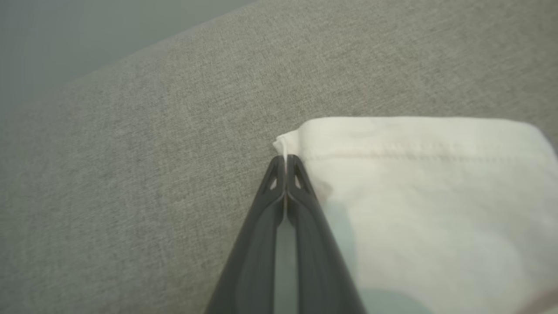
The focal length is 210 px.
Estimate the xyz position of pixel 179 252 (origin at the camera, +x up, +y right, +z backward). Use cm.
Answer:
(-4.4, -4.3, -9.0)

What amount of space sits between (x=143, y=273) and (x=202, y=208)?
37mm

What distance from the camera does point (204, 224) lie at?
9.2 centimetres

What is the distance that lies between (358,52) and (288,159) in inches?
2.79

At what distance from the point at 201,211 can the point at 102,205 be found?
0.055 meters

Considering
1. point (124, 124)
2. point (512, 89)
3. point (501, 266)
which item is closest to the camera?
point (501, 266)

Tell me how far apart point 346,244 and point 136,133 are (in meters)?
0.120

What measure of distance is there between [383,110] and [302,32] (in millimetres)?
69

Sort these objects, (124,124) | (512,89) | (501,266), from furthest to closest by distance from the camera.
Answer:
(124,124)
(512,89)
(501,266)

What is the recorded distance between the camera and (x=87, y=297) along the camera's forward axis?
0.291 ft

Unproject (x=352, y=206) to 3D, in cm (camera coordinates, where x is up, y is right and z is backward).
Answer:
(-2.2, 2.9, -8.5)

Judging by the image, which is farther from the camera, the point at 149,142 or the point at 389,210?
the point at 149,142

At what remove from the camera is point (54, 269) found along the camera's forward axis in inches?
3.75

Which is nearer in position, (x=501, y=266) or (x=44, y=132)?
(x=501, y=266)

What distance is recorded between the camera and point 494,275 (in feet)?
0.229

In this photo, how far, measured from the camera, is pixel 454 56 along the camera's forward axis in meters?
0.104

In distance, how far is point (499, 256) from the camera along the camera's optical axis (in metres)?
0.072

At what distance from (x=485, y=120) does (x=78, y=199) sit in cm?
20.2

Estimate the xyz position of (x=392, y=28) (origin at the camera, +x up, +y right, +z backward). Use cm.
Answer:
(6.9, 6.4, -11.6)

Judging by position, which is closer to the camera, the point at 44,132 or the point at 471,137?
the point at 471,137

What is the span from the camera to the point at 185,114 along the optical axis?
11.6cm

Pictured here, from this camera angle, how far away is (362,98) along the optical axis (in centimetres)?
10.3

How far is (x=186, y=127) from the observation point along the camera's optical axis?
11.2cm
